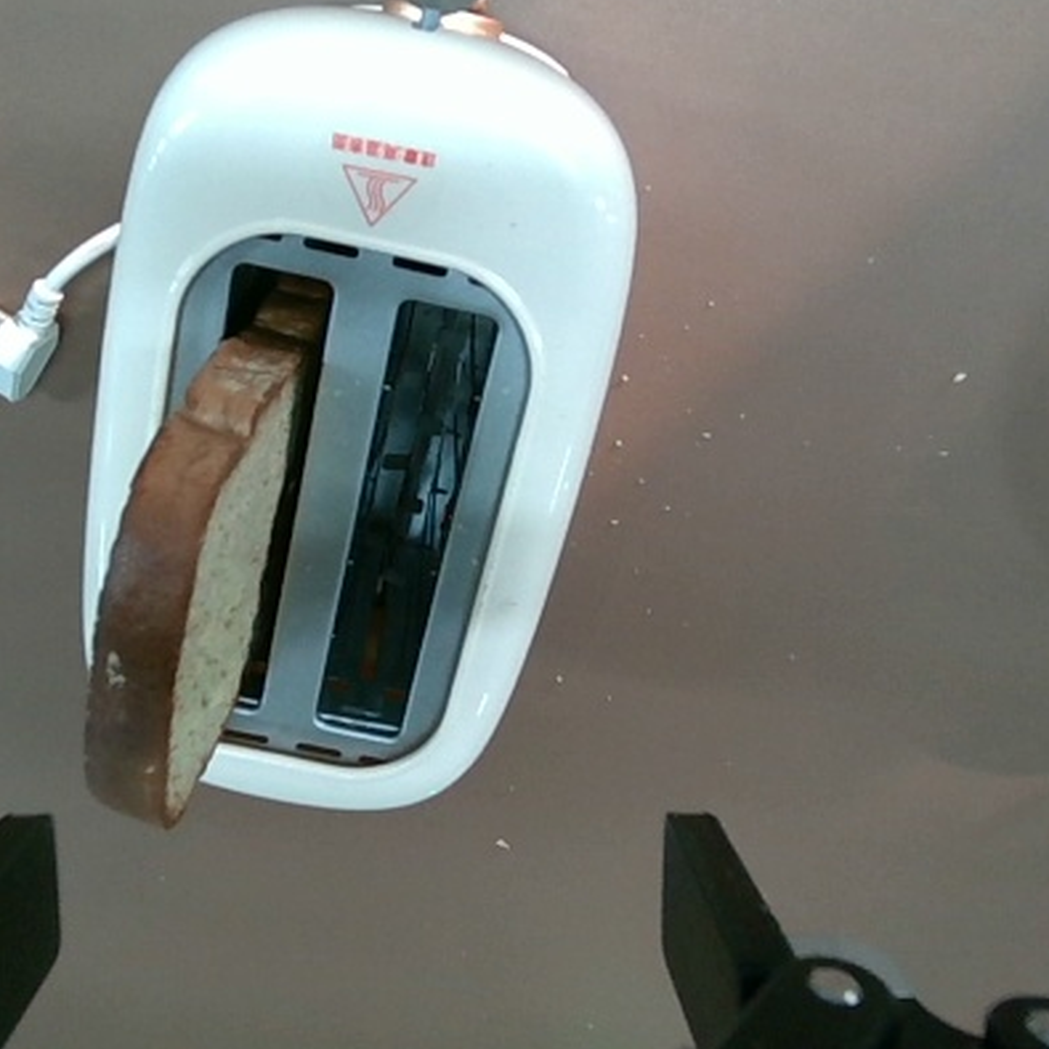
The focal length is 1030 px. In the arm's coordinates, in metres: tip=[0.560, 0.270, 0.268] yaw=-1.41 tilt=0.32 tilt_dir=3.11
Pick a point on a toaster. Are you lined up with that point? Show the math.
Toaster: at (367, 482)
Spot straight below the gripper: (416, 500)
Error right in the image ≈ -0.013 m
Error up in the image ≈ 0.007 m
Image right, in the arm's axes = (cos(yaw), sin(yaw)) = (cos(-1.41), sin(-1.41)) = (0.160, -0.987)
Image up, in the arm's axes = (-sin(yaw), cos(yaw)) = (0.987, 0.160)
Move = error right × image right + error up × image up = -0.013 × (0.160, -0.987) + 0.007 × (0.987, 0.160) = (0.005, 0.014) m
Target = tip + move = (0.560, 0.270) + (0.005, 0.014) = (0.565, 0.284) m
Distance to move = √(0.005² + 0.014²) = 0.015 m
Lined up (within 0.02 m)? 0.015 < 0.02, so yes
